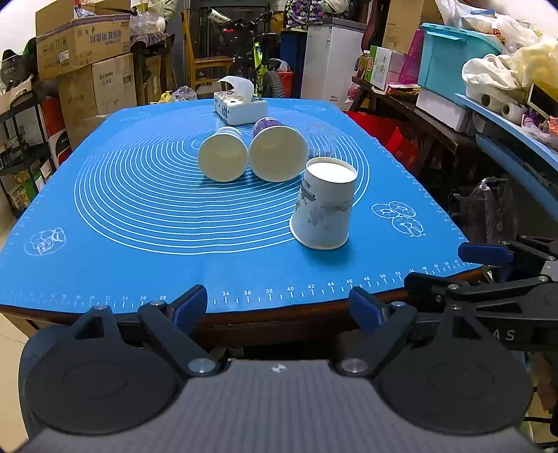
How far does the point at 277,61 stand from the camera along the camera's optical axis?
1998mm

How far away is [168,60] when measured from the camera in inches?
64.35

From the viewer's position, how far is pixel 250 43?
137.8cm

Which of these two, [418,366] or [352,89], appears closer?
[418,366]

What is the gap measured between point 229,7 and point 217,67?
1168 mm

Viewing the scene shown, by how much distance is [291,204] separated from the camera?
32.8cm

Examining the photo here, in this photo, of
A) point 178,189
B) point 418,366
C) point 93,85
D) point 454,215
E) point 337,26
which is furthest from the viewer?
point 337,26

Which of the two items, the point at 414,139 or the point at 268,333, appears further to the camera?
the point at 414,139

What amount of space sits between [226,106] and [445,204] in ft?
2.523

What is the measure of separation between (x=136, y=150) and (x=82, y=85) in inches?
33.00

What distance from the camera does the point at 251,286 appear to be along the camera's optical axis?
23.2cm

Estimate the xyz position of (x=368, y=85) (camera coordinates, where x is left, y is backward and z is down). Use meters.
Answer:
(-0.455, -1.142, -0.732)

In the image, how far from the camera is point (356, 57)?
133.9 centimetres

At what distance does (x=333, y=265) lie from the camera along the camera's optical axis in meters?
0.259

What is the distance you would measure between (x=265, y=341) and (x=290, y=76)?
2363 millimetres

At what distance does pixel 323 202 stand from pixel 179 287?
0.511ft

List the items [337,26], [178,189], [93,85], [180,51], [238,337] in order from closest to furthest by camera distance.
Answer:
[238,337] → [178,189] → [93,85] → [337,26] → [180,51]

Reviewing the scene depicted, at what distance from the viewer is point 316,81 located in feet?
5.364

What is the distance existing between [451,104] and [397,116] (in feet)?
1.634

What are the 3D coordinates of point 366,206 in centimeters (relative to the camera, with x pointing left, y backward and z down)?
(-11.6, -33.9, -2.9)

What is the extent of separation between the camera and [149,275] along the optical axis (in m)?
0.228

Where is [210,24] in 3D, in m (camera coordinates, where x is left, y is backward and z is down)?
(0.820, -2.276, -2.384)

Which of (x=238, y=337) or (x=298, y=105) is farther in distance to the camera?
(x=298, y=105)
